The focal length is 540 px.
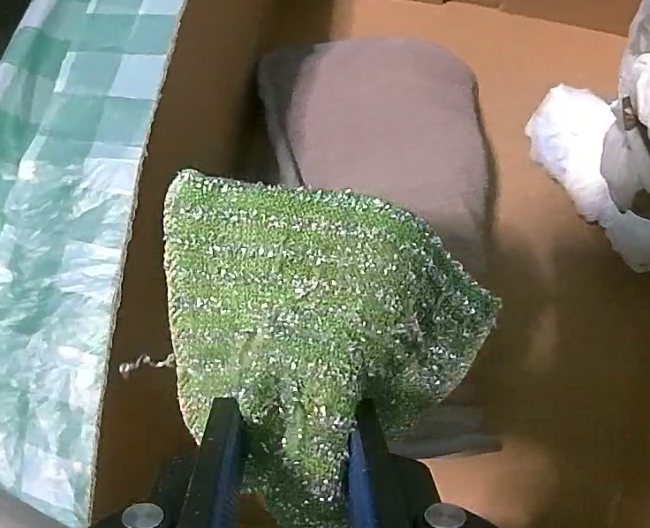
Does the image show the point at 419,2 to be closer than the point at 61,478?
No

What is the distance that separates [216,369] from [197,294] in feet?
0.06

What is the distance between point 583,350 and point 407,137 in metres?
0.13

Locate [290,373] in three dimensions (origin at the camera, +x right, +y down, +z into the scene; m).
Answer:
(-0.007, 0.022, 0.106)

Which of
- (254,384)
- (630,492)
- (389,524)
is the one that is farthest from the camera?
(630,492)

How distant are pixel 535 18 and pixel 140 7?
240mm

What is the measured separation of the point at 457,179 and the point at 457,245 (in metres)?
0.03

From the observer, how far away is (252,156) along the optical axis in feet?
0.83

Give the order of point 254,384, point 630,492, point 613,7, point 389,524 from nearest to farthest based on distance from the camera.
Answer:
1. point 389,524
2. point 254,384
3. point 630,492
4. point 613,7

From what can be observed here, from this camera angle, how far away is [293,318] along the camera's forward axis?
11.5 cm

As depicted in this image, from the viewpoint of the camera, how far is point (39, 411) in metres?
0.26

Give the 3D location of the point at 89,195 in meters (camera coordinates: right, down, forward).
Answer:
(-0.130, -0.039, 0.279)

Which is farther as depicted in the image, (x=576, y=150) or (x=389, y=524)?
(x=576, y=150)

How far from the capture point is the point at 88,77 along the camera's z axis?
29.2cm

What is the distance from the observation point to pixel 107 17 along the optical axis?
300mm

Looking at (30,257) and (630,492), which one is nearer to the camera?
(630,492)

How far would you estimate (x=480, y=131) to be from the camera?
24.4 cm

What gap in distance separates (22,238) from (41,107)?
0.08 m

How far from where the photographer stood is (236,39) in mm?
226

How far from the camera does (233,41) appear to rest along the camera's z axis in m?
0.22

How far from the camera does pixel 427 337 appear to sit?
0.12m

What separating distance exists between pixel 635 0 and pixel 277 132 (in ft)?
0.68

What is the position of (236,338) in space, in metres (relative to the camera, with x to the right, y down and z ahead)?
(-0.020, 0.017, 0.120)
